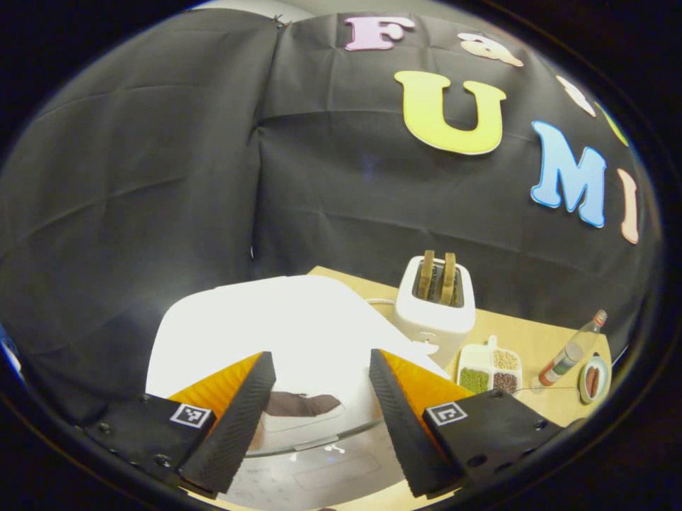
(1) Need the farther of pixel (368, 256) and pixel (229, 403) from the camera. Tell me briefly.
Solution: Pixel (368, 256) is the more distant one.
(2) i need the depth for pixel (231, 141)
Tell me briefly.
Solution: Approximately 50.1 cm.
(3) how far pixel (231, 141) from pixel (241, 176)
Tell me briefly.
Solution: roughly 12.4 cm
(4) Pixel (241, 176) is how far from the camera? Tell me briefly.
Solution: 57.3 cm from the camera.
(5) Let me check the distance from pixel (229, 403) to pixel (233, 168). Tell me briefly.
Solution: I'd say 63.9 cm.
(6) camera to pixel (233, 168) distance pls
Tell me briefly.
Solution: That's 54.1 cm.
